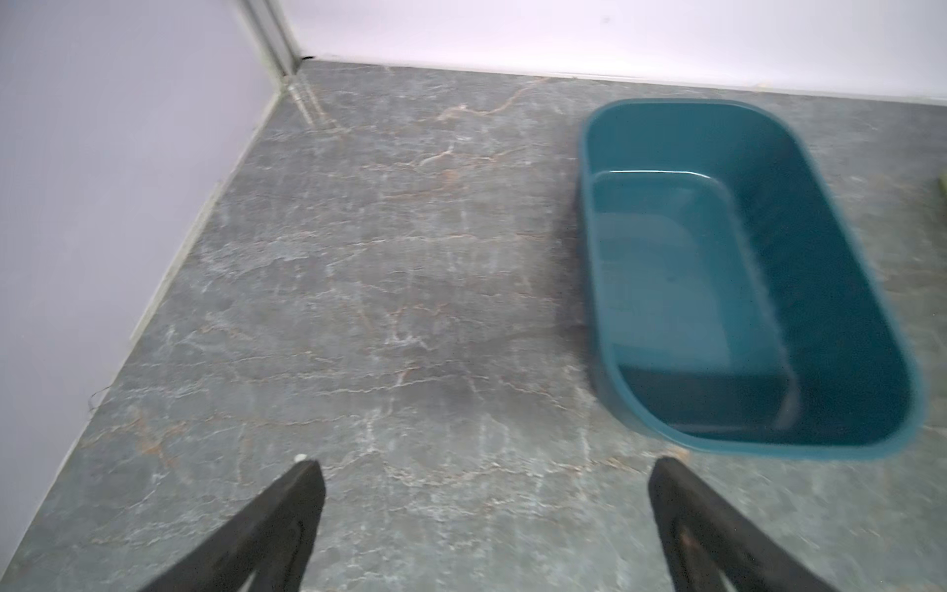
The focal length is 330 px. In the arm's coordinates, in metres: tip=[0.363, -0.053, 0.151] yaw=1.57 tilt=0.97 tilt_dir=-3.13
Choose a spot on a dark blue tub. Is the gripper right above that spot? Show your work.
Dark blue tub: at (751, 354)
Going straight down, the gripper lands at: (479, 486)
Error right in the picture ≈ 0.198 m
Error up in the picture ≈ 0.077 m
Picture right, in the arm's axes = (cos(yaw), sin(yaw)) = (cos(1.57), sin(1.57)) = (0.001, 1.000)
Picture up, in the arm's axes = (-sin(yaw), cos(yaw)) = (-1.000, 0.001)
Move = error right × picture right + error up × picture up = 0.198 × (0.001, 1.000) + 0.077 × (-1.000, 0.001) = (-0.077, 0.198) m
New position = tip + move = (0.363, -0.053) + (-0.077, 0.198) = (0.286, 0.145) m
Distance to move = √((-0.077)² + 0.198²) = 0.212 m
Lined up (within 0.02 m)? 0.212 ≥ 0.02, so no
